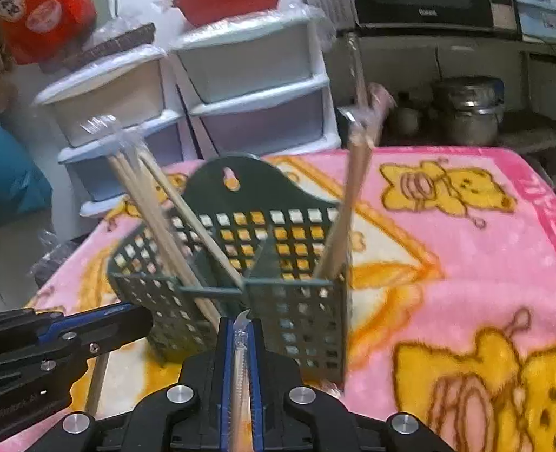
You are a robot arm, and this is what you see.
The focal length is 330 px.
<question>Is distance camera to pixel [41, 319] smaller than 87 mm?</question>
<answer>No</answer>
<question>How much is the distance from pixel [324, 361] to pixel [263, 448]?</question>
<answer>Roughly 173 mm</answer>
<question>How much distance separates the camera from pixel [84, 141]?</question>
<answer>Roughly 711 mm</answer>
<question>How far from the camera would you say pixel [339, 161] is?</question>
<answer>Roughly 596 mm</answer>
<question>Depth estimate for pixel [88, 252], please.</question>
<answer>Roughly 490 mm</answer>
